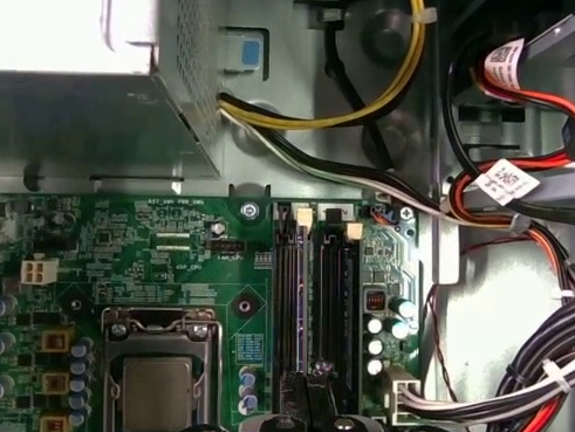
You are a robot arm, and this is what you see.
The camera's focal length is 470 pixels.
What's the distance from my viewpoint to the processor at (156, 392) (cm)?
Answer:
20.2
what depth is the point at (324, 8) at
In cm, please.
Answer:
22.7
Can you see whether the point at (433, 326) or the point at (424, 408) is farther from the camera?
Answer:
point at (433, 326)
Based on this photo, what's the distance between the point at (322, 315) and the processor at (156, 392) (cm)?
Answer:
8.0
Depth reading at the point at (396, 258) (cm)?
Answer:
21.9
